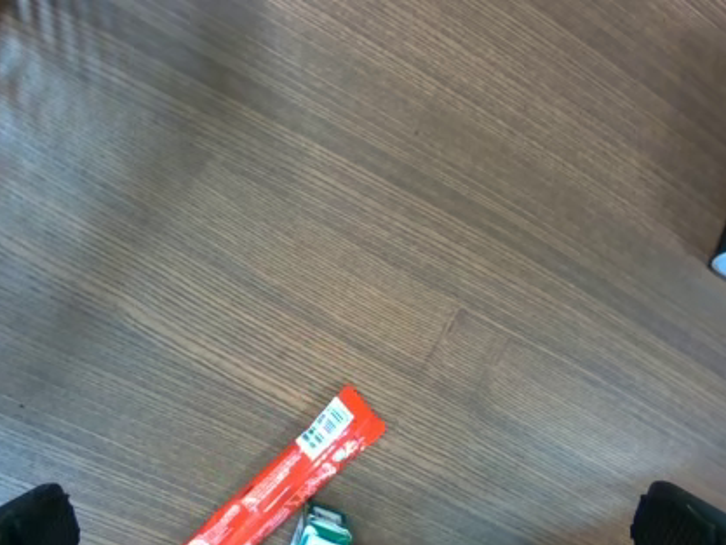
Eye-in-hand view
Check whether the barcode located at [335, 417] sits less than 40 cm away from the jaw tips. yep
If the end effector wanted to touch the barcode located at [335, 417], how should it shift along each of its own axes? left: 1.2 cm, then down: 11.5 cm, then forward: 18.4 cm
